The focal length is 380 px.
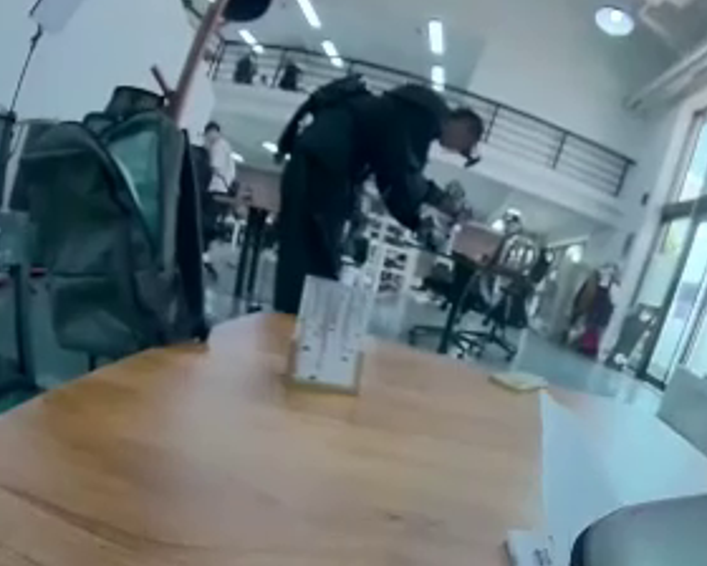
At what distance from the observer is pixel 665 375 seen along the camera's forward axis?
3.321 m

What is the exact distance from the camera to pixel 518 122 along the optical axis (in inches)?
221.92

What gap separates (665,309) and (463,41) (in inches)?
199.30

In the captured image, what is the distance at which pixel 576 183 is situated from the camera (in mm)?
5484

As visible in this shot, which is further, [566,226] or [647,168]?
[566,226]

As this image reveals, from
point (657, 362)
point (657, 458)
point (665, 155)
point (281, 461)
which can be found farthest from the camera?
point (665, 155)

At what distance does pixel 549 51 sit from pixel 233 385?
22.137 feet

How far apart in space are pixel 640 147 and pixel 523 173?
202.1cm

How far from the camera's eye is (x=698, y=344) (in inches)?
116.47

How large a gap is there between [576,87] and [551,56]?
60.9 cm

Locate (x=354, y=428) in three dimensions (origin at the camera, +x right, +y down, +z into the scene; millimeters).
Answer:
(-5, 161, 428)

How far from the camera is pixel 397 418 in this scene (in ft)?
1.558

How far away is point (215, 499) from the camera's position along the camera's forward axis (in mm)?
273

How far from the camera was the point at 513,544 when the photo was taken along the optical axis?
0.233m

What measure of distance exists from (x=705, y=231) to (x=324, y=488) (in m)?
5.262

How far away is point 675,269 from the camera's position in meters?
3.724

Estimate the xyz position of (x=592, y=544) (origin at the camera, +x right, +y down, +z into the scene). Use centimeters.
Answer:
(5.1, 6.0, 6.2)

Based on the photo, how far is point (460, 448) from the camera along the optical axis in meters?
0.410

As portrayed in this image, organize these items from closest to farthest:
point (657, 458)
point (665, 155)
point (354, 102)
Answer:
point (657, 458)
point (354, 102)
point (665, 155)

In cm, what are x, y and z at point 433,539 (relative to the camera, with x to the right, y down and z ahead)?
(4.7, 19.1, 24.5)

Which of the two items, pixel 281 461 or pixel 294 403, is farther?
pixel 294 403

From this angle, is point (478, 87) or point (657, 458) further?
point (478, 87)

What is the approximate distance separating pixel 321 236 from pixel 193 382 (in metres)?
1.014
